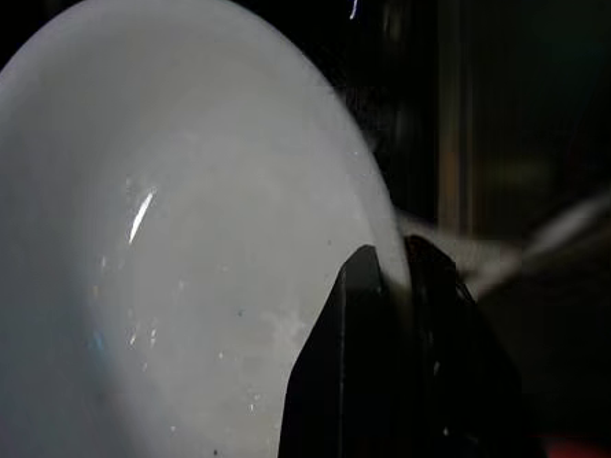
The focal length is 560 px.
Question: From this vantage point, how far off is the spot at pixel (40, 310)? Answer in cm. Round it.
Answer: Roughly 17 centimeters.

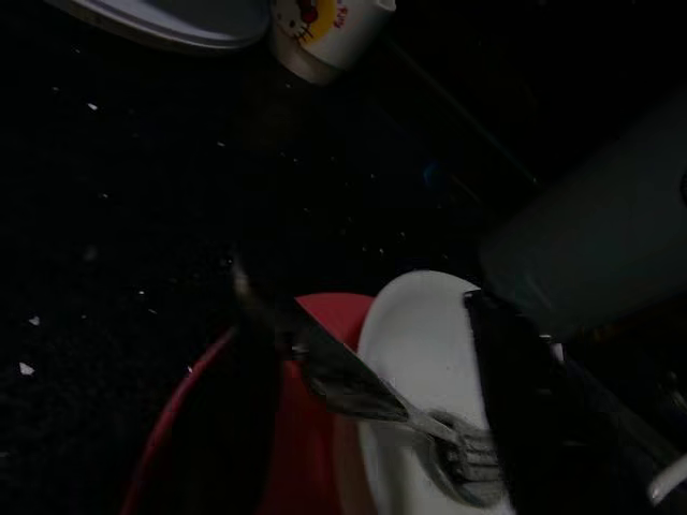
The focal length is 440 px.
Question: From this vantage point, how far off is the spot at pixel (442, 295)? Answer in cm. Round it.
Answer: Roughly 20 centimeters.

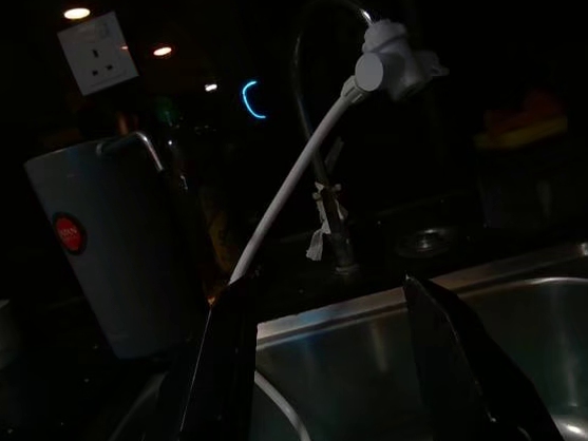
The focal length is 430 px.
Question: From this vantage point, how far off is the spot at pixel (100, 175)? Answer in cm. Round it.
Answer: Roughly 43 centimeters.

